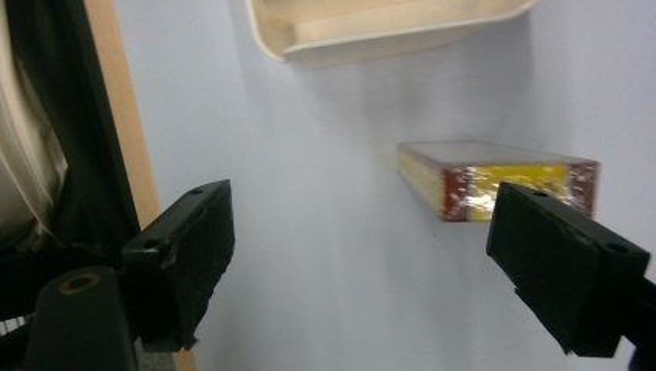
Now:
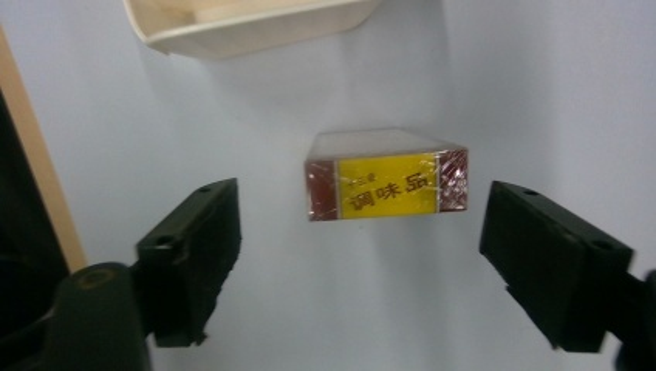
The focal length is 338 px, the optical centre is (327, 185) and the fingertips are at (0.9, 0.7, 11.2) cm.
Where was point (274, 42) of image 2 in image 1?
[372, 55]
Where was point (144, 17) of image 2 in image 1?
[263, 28]
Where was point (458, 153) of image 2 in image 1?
[589, 166]
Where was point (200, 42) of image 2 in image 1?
[319, 53]
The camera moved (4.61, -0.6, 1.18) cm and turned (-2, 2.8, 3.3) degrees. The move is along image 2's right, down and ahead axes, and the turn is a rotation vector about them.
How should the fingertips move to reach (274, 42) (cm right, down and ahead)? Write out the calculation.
In image 1: (372, 55)
Lens distortion: small
With the camera's turn undone = (372, 55) rotated by (2, -2.8, -3.3) degrees = (348, 40)
Shift in x = 348 - 274 = 74 px
Pixels from centre = 348 - 327 = 21 px
Depth = (focal length * move right - pixels from centre * move ahead) / shift = (338 * 4.61 - 21 * 1.18) / 74 = (1558.18 - 24.78) / 74 = 1533.4 / 74 = 20.7 cm
Right of the camera = (x - centre x) * depth / focal length = (274 - 327) * 20.7 / 338 = -3.2 cm
Down from the camera = (y - centre y) * depth / focal length = (42 - 185) * 20.7 / 338 = -8.8 cm
From the fingertips = (right, down, depth) - fingertips = (-3.2, -8.8, 20.7) - (0.9, 0.7, 11.2) = (-4.1, -9.5, 9.5) cm
Between the fingers? no
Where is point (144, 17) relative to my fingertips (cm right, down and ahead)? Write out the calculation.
In image 1: (263, 28)
Lens distortion: small
With the camera's turn undone = (263, 28) rotated by (2, -2.8, -3.3) degrees = (235, 16)
Shift in x = 235 - 144 = 91 px
Pixels from centre = 235 - 327 = -92 px
Depth = (focal length * move right - pixels from centre * move ahead) / shift = (338 * 4.61 - (-92) * 1.18) / 91 = (1558.18 - (-108.56)) / 91 = 1666.74 / 91 = 18.3 cm
Right of the camera = (x - centre x) * depth / focal length = (144 - 327) * 18.3 / 338 = -9.9 cm
Down from the camera = (y - centre y) * depth / focal length = (17 - 185) * 18.3 / 338 = -9.1 cm
From the fingertips = (right, down, depth) - fingertips = (-9.9, -9.1, 18.3) - (0.9, 0.7, 11.2) = (-10.8, -9.8, 7.1) cm
Between the fingers? no
